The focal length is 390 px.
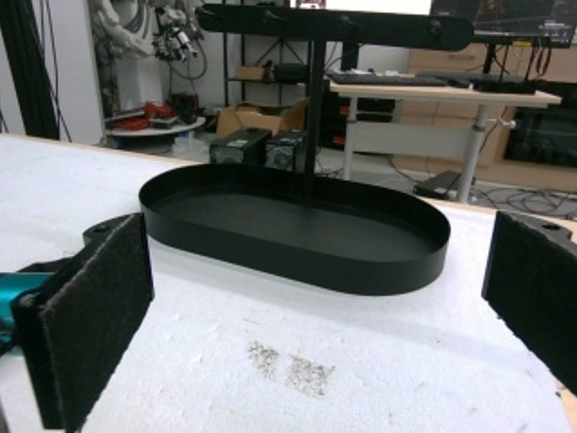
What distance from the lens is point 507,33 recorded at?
1.598m

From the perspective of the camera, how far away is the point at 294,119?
281.6cm

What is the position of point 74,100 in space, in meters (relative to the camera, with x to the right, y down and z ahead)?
(-1.270, -0.692, 2.275)

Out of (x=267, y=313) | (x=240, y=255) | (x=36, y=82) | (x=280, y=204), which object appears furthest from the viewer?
(x=36, y=82)

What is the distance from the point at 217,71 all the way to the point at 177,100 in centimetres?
43.2

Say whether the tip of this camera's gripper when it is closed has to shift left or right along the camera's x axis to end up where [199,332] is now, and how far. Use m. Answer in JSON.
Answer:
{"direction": "left", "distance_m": 0.062}

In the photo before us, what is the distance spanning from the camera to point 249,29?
365 mm

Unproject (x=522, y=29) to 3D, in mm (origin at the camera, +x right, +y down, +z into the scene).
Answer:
(926, -742, 1574)

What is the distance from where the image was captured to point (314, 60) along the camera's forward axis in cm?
36.1

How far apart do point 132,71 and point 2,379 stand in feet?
10.031

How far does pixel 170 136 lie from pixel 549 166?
8.397 ft

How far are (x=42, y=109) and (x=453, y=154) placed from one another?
1769 mm

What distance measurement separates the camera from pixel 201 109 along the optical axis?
3341 mm

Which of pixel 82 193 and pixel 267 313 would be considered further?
pixel 82 193

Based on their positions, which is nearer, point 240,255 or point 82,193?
point 240,255

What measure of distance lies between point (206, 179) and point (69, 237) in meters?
0.160

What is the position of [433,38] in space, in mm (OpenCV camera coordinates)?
(114, -140, 310)

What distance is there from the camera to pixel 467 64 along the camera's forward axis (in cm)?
226.3

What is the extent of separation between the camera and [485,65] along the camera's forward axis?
5.839 ft

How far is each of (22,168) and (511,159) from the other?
2.617 metres

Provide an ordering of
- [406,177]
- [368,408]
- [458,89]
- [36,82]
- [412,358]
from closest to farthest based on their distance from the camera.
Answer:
[368,408], [412,358], [36,82], [458,89], [406,177]

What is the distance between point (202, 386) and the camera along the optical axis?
21.0 centimetres

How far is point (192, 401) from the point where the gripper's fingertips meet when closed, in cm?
13.9

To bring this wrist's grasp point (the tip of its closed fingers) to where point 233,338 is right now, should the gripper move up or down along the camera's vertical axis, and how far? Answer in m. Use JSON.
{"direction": "down", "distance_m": 0.070}

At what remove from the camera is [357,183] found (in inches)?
16.67

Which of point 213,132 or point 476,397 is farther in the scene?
point 213,132

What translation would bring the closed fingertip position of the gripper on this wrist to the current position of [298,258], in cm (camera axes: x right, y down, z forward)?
(0.2, 2.5, 18.3)
